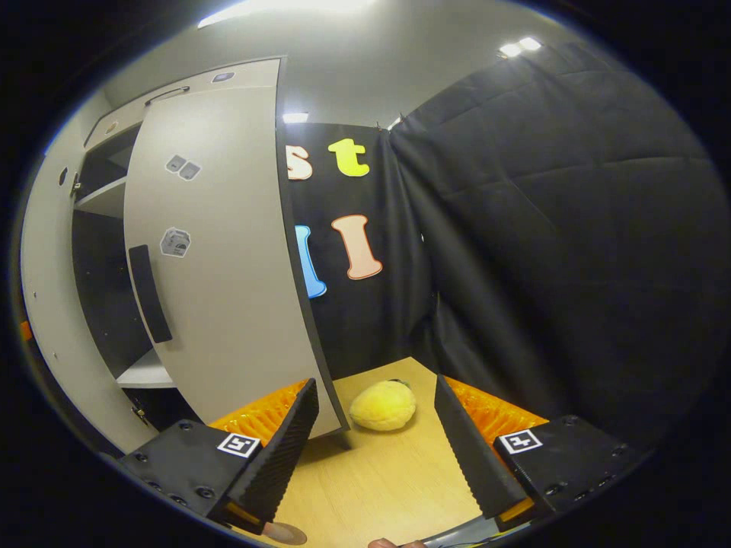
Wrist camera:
Input: The surface at (219, 146) is how far from the camera? Use cm.
Output: about 27.6 cm
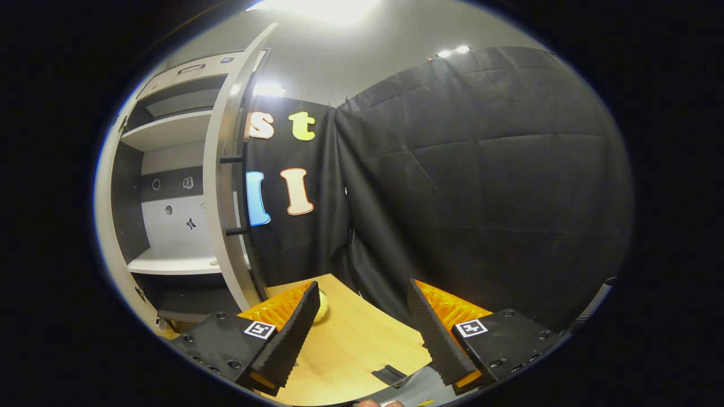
Input: The surface at (414, 82) is how far from the camera? Use cm.
Output: about 67.6 cm
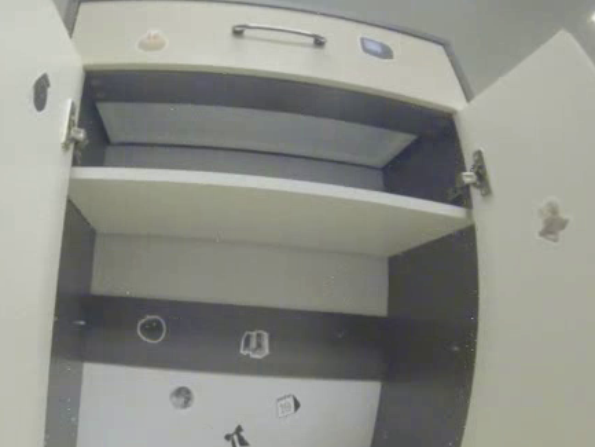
Input: The white cabinet at (254, 212) is how far from the camera? Use cm.
Output: about 57.3 cm
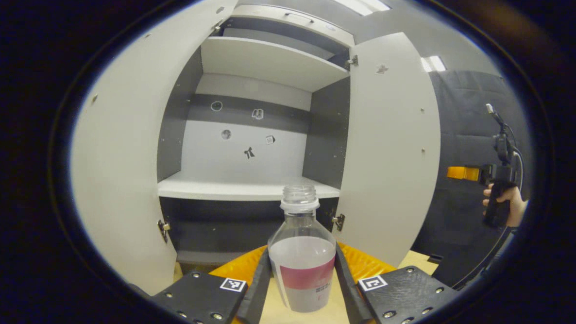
Input: The shelf at (219, 190) is how far from the camera? Use cm.
Output: about 33.5 cm
